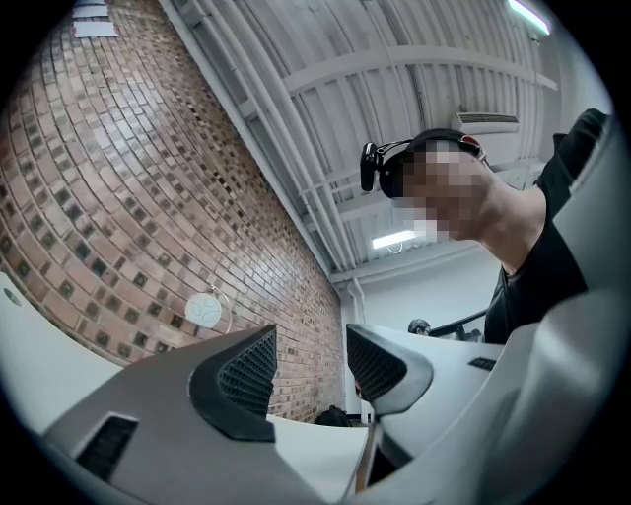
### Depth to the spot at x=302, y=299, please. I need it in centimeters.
About 152.4 cm.

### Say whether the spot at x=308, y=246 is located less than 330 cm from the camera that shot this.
Yes.

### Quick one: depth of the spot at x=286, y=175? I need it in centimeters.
About 192.1 cm.

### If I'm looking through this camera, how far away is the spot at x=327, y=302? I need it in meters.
About 2.395 m.

